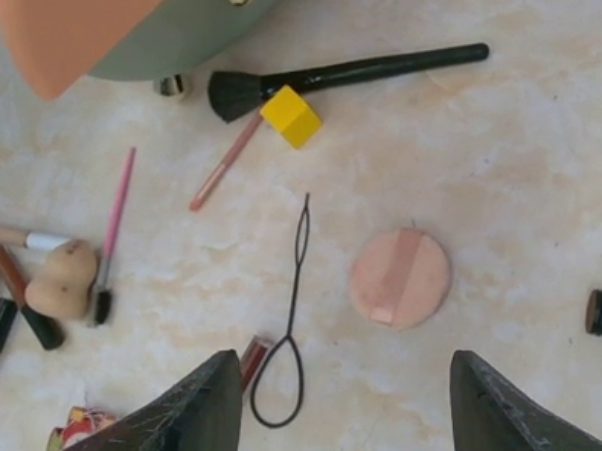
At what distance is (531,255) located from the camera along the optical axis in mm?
356

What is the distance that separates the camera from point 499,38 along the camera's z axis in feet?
1.348

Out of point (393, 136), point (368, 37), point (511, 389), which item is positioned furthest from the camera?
point (368, 37)

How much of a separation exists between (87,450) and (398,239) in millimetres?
303

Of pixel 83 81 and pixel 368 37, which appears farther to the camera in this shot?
pixel 83 81

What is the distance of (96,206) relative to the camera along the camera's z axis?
0.498 metres

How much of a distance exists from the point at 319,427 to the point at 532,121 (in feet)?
0.716

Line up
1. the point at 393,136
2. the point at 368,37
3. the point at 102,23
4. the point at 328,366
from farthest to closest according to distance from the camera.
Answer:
1. the point at 368,37
2. the point at 393,136
3. the point at 328,366
4. the point at 102,23

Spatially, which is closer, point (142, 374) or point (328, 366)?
point (328, 366)

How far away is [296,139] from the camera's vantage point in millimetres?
436

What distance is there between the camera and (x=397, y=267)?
373 millimetres

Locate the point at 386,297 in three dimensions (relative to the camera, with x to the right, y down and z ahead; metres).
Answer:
(0.049, 0.041, 0.370)

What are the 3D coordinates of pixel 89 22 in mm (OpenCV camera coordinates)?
(-85, -82, 281)

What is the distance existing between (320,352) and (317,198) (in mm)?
99

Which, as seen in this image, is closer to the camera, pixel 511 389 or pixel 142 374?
pixel 511 389

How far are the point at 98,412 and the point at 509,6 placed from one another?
36.9cm

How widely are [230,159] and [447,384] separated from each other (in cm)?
21.3

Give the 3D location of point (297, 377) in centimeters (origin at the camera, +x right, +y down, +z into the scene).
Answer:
(-0.1, 9.0, 38.7)

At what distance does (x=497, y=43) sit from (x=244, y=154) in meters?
0.181

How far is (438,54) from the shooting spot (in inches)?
16.30

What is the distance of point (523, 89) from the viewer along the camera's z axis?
393mm

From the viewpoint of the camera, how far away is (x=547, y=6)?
15.93 inches

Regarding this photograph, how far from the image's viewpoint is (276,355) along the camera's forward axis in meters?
0.398
